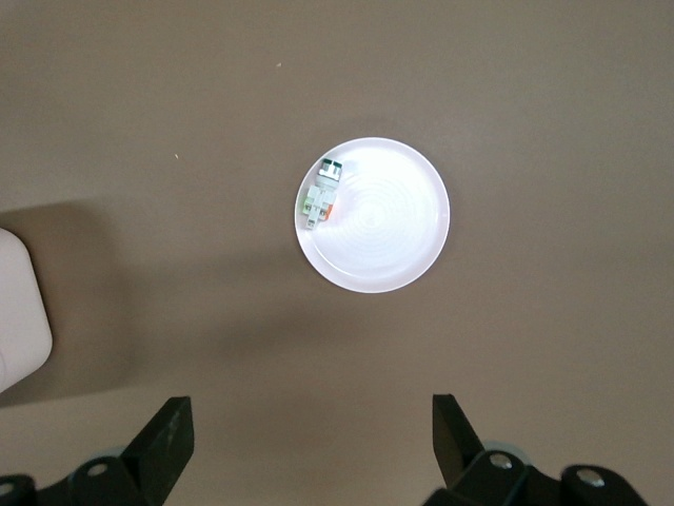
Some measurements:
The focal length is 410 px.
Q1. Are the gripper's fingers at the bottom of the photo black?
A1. Yes, the gripper's fingers are black.

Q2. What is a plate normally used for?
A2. Holding or serving food.

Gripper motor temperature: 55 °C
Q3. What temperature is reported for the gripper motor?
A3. 55 °C

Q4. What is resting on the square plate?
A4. The plate is round rather than square, and a small connector-like object with green and orange parts rests on it.

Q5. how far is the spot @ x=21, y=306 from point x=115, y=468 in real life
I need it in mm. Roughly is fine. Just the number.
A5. 502

